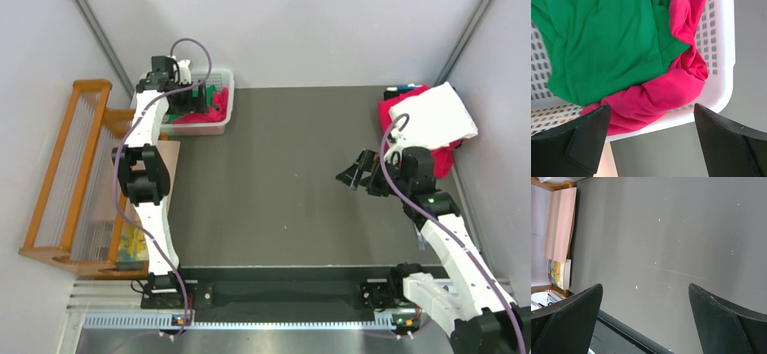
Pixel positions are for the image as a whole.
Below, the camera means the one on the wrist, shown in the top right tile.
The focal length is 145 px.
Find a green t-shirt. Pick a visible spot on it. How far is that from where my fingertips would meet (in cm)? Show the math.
Where the fingertips would meet: pixel (651, 107), depth ≈ 14.9 cm
Green t-shirt: pixel (605, 48), depth ≈ 21.5 cm
Ahead = object depth - fingertip depth = 21.5 - 14.9 = 6.6 cm
Right of the fingertips ≈ -6.9 cm
Down from the fingertips ≈ -7.9 cm
Total distance = √(ahead² + right² + down²) = √(6.6² + (-6.9)² + (-7.9)²) = 12.4 cm
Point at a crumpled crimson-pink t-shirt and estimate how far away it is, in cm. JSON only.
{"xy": [660, 95], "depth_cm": 18.1}
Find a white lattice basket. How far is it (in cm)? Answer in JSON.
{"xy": [722, 55], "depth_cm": 18.0}
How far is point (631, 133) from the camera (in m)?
0.173
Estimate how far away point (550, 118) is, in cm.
21.2
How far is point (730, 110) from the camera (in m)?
0.309
